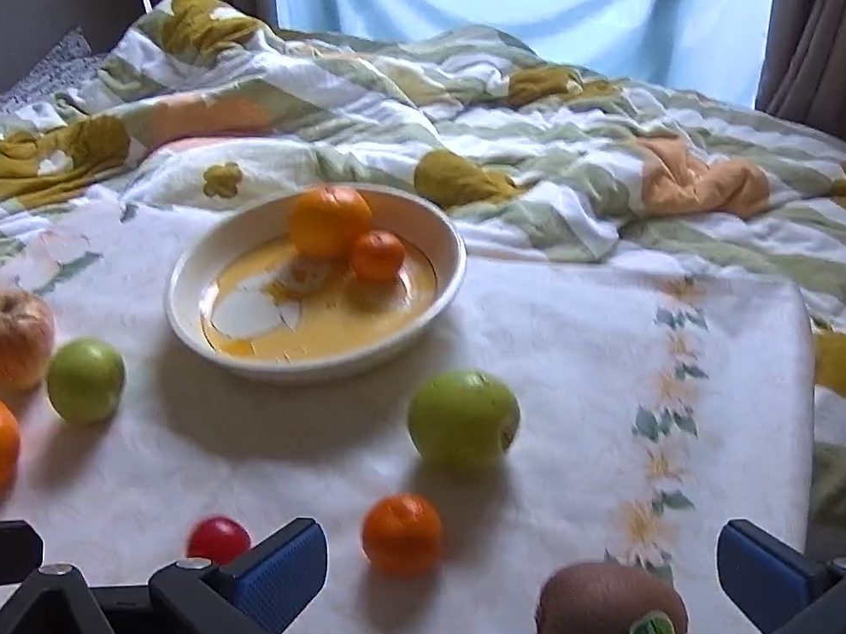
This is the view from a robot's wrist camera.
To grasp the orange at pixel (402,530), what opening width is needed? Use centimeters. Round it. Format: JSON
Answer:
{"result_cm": 4}
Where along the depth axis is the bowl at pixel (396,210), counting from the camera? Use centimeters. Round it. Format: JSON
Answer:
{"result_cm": 45}
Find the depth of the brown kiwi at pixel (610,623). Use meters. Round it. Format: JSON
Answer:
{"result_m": 0.23}
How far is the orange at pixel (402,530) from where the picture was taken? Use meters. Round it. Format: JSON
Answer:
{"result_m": 0.26}
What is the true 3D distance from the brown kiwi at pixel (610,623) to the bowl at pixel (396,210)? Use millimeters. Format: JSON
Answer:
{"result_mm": 329}
